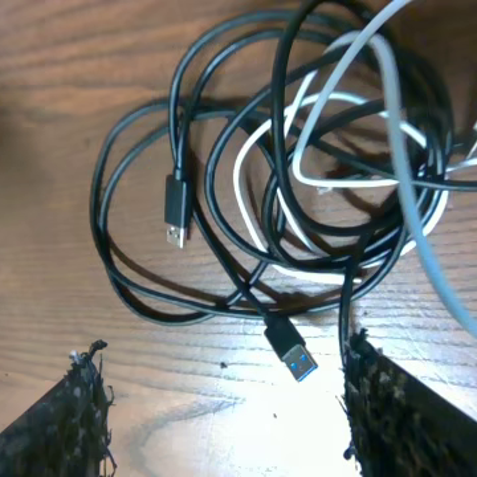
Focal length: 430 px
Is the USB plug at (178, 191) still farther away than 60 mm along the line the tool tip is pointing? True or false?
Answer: true
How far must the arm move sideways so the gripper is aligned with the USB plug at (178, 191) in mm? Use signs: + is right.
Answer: -18
